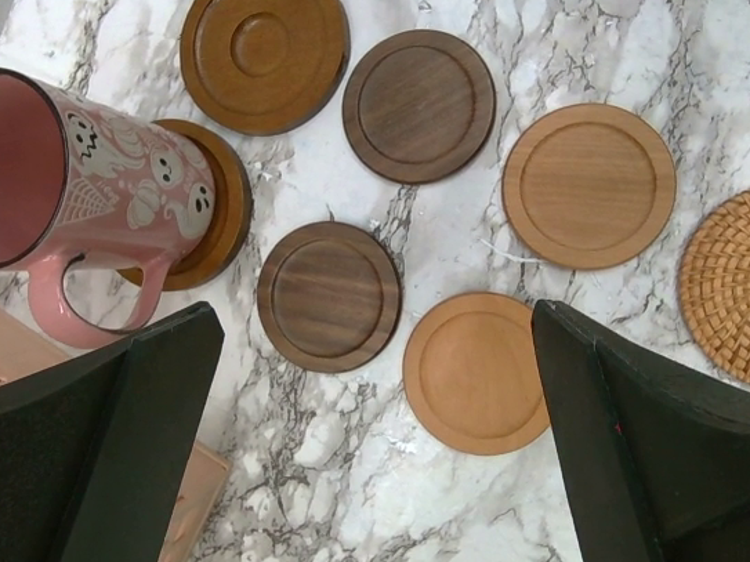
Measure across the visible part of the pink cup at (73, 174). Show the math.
Actual size ≈ 9.2 cm
Opposite edges: (27, 295), (100, 105)
Size in pixels = sqrt((100 - 27)^2 + (295 - 105)^2) = 204 px
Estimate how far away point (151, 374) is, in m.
0.11
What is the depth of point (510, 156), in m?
0.30
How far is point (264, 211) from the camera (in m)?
0.34
